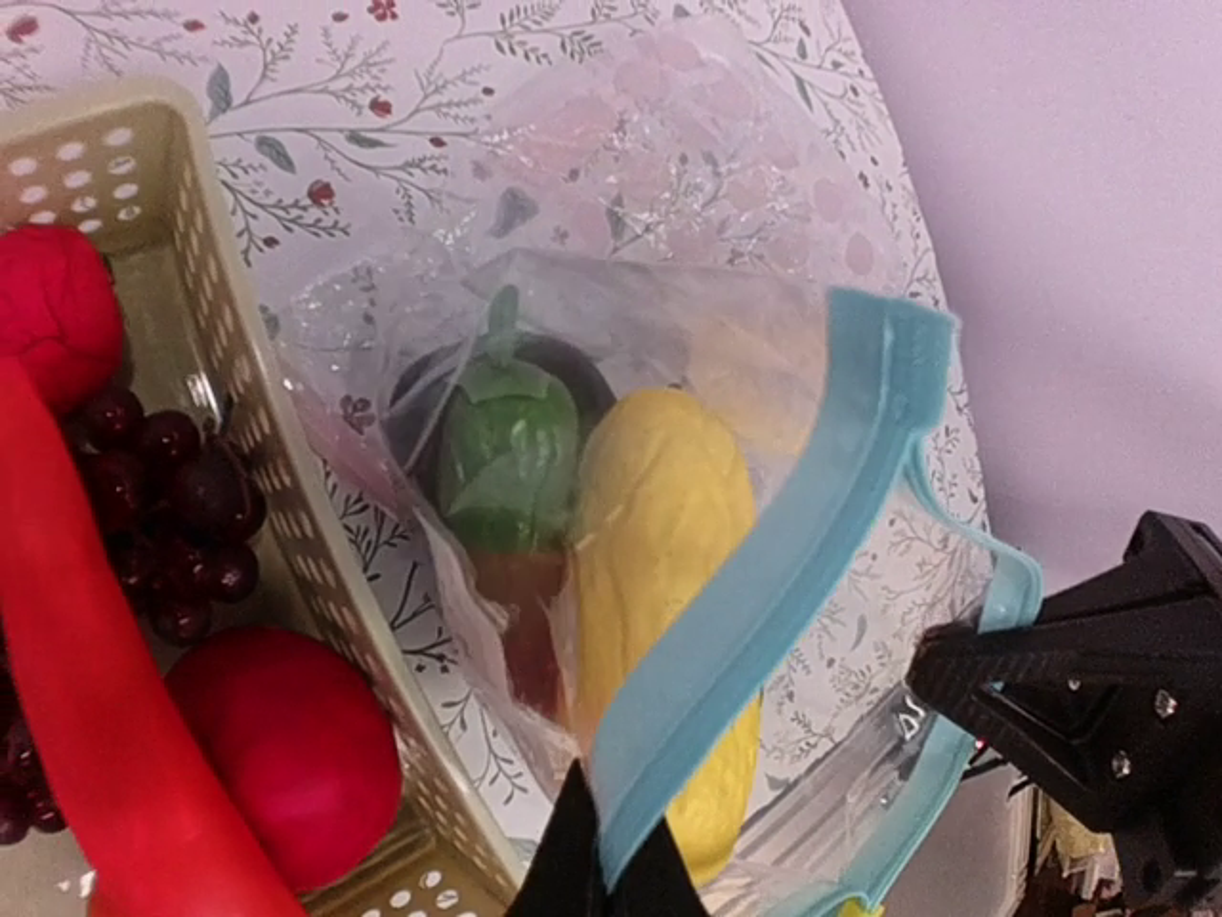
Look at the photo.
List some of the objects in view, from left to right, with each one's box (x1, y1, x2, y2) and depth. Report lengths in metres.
1. beige plastic basket: [0, 78, 521, 917]; 0.145 m
2. red toy chili pepper: [0, 357, 306, 917]; 0.100 m
3. dark red grape bunch: [73, 386, 267, 646]; 0.144 m
4. red toy apple: [166, 627, 403, 892]; 0.145 m

